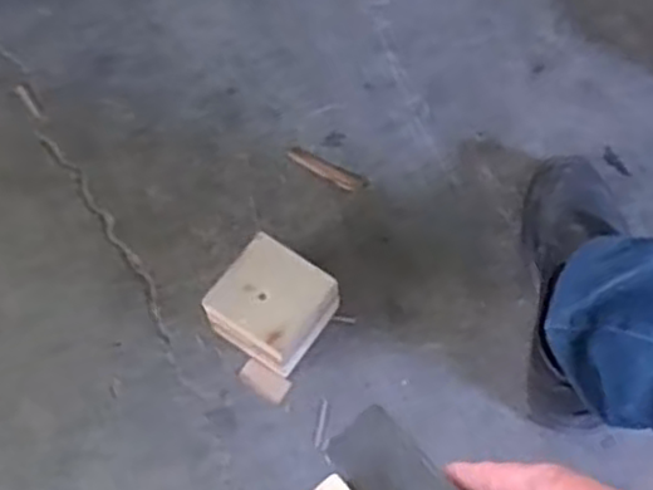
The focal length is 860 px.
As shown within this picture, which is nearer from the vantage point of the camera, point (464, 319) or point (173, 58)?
point (464, 319)

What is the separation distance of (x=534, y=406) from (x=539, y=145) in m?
0.292

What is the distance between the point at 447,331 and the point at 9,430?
16.77 inches

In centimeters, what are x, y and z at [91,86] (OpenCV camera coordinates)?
(-26.4, -17.8, 97.4)

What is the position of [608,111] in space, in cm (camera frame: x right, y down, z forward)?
(30.9, -14.6, 93.2)

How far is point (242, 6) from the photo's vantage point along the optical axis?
1.024 m

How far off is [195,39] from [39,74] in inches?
7.05

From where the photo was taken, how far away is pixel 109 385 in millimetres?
822

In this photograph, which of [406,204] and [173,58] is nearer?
[406,204]

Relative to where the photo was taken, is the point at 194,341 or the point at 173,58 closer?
the point at 194,341

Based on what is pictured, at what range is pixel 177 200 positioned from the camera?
911 mm

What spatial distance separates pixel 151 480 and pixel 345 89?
46.8cm

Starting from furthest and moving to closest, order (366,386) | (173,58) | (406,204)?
(173,58) → (406,204) → (366,386)

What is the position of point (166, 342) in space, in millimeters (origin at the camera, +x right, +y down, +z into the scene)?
(-155, 94, 840)

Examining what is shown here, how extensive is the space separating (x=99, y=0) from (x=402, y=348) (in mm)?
555

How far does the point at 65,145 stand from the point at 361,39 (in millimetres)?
354

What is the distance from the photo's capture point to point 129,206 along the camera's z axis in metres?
0.911

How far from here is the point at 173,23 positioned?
3.321 ft

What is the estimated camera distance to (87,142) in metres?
0.946

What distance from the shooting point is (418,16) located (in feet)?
3.306

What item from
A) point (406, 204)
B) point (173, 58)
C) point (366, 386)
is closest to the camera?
point (366, 386)

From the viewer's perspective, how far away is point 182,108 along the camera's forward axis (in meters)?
0.964

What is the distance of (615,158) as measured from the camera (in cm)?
91.1
